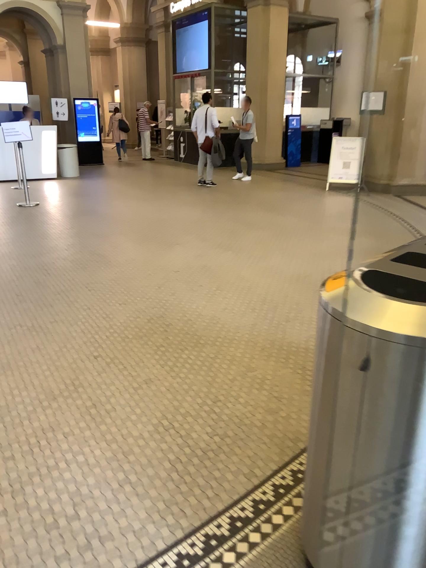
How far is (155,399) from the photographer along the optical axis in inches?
100.0

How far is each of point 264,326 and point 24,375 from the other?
63.7 inches

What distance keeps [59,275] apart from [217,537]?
323 centimetres

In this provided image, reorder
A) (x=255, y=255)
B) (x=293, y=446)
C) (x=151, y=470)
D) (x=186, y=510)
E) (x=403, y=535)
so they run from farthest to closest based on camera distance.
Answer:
1. (x=255, y=255)
2. (x=293, y=446)
3. (x=151, y=470)
4. (x=186, y=510)
5. (x=403, y=535)

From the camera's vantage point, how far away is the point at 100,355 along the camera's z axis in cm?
299

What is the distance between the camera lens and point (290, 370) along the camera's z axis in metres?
2.82

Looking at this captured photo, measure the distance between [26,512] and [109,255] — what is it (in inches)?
133

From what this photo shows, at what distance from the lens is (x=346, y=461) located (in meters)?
1.28

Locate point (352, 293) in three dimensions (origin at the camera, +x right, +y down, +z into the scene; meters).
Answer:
(0.33, 0.02, 1.12)

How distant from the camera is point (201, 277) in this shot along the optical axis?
438 cm

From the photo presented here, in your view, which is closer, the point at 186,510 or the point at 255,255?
the point at 186,510

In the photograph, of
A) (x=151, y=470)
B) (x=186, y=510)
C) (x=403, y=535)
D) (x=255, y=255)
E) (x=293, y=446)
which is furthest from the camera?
(x=255, y=255)

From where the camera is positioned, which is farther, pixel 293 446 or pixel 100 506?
pixel 293 446

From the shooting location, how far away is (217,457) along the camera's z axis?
6.95ft

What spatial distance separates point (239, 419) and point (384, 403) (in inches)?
51.7

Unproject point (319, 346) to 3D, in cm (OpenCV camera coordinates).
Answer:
(29, 18, 130)

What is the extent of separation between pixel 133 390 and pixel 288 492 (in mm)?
1058

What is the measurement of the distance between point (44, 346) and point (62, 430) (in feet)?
3.14

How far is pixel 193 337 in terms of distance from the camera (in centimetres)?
324

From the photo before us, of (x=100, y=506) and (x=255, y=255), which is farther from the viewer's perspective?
(x=255, y=255)

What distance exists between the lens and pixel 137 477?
2.00 m

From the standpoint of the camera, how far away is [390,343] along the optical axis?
3.63 feet

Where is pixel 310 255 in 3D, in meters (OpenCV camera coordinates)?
(1.02, -0.29, 4.98)
